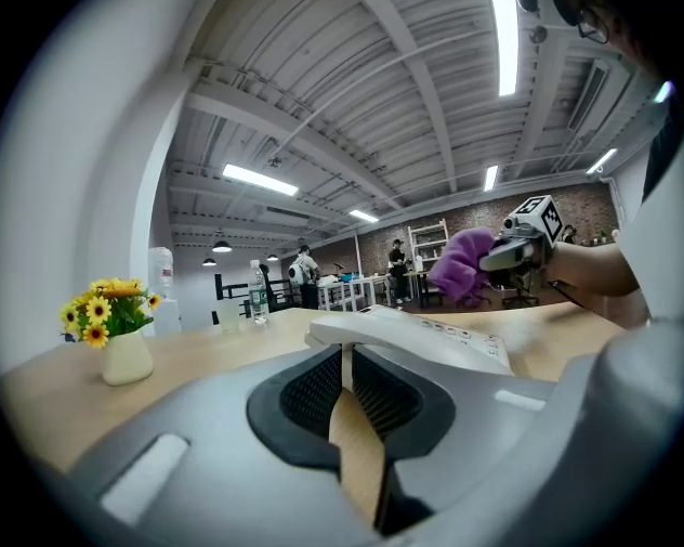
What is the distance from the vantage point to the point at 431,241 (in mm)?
4187

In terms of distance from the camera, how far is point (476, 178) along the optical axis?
3094mm

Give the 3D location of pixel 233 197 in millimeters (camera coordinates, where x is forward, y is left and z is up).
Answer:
(2913, 2320, 1606)

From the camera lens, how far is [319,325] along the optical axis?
6.39 inches

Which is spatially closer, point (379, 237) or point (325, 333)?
point (325, 333)

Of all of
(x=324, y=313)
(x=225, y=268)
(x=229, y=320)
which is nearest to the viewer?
(x=229, y=320)

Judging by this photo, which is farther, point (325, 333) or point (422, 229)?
point (422, 229)

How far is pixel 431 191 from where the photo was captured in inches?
151.27

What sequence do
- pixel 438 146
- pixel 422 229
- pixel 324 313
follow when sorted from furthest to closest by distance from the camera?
pixel 422 229
pixel 438 146
pixel 324 313

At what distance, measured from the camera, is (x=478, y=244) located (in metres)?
0.192

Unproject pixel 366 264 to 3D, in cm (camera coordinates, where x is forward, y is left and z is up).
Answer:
(501.2, -75.6, 26.9)

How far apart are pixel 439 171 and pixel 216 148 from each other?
4.454 metres

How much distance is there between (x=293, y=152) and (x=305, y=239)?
3.373m

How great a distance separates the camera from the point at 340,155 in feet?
7.741

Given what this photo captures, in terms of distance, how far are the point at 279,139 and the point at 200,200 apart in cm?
301.6

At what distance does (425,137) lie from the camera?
2113mm

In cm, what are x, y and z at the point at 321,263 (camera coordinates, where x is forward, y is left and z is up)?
(560.7, 69.4, 33.8)

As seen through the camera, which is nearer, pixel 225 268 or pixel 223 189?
pixel 223 189

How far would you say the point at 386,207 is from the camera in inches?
183.30

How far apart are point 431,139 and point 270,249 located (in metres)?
5.559

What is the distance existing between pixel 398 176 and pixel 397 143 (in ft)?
3.334

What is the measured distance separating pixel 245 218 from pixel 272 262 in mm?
1630

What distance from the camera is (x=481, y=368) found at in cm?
10.0
